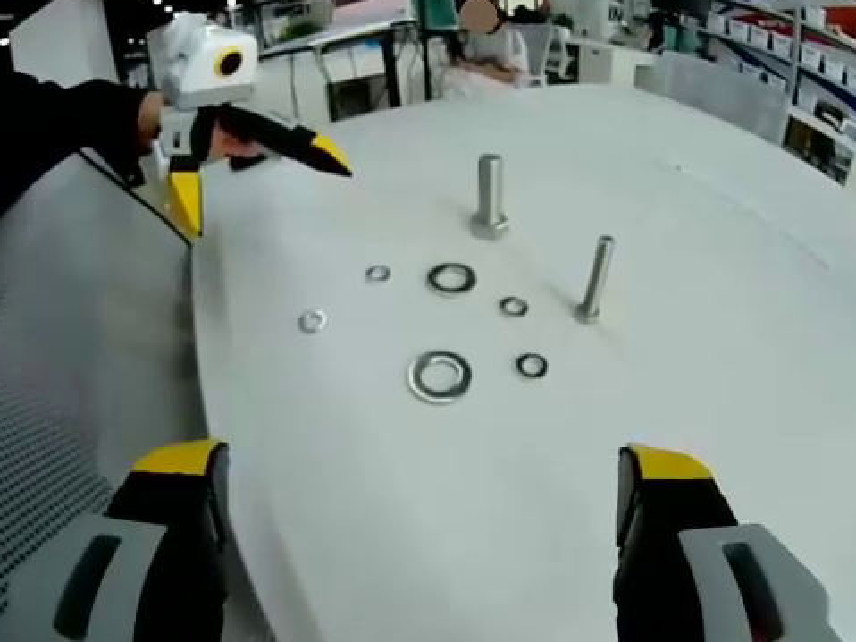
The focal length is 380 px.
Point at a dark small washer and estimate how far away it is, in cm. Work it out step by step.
Location: (438, 270)
Endpoints: (428, 278), (476, 278)
Size in the image = 476 - 428 = 48 px
Actual size ≈ 3.5 cm
Depth = focal length · actual size / size in the image = 380 · 3.5 / 48 = 27.7 cm
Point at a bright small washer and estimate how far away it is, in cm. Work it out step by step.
Location: (438, 356)
Endpoints: (408, 377), (470, 377)
Size in the image = 470 - 408 = 62 px
Actual size ≈ 3.5 cm
Depth = focal length · actual size / size in the image = 380 · 3.5 / 62 = 21.5 cm
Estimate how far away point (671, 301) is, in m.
0.23
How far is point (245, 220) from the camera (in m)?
0.38
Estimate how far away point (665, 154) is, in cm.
44.7
